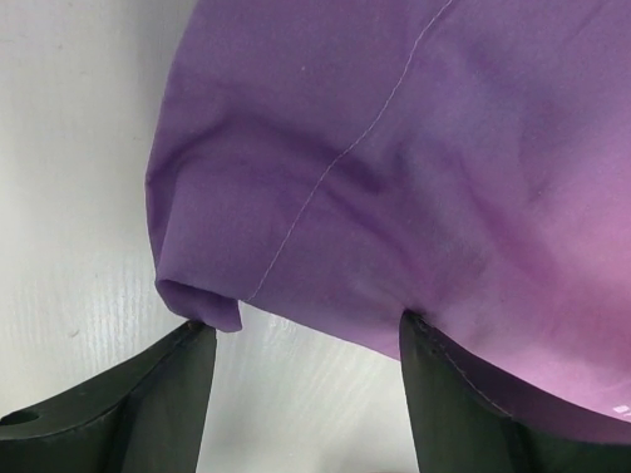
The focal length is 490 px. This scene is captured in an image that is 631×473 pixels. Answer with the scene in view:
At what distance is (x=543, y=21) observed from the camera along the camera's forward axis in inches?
4.35

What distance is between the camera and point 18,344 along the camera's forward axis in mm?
215

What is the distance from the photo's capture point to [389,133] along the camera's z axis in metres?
0.128

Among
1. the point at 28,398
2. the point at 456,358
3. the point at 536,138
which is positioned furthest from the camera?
the point at 28,398

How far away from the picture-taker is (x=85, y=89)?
134 mm

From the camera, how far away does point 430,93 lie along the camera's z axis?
122mm

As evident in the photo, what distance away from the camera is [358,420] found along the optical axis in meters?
0.228

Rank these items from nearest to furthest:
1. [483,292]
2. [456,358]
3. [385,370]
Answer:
[456,358] < [483,292] < [385,370]

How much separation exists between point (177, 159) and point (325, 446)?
17.6 cm

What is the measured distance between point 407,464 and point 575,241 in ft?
0.531

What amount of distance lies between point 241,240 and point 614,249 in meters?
0.108

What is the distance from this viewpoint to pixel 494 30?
0.112 m

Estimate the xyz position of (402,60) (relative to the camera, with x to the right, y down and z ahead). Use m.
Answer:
(0.020, -0.041, 0.118)

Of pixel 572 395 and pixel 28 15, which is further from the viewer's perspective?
pixel 572 395

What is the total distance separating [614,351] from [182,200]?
14.5 centimetres

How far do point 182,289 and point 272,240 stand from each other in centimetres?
3.1

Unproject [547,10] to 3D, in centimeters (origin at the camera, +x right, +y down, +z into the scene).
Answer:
(5.0, -4.9, 10.9)

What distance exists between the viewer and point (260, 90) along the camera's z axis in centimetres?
12.3

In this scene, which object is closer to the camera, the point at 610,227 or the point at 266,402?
the point at 610,227

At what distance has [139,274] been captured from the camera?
178 mm

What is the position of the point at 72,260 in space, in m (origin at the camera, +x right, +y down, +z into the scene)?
(-0.090, 0.009, 0.177)

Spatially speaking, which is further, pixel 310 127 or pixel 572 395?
pixel 572 395

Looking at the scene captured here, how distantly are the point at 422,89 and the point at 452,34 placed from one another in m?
0.014
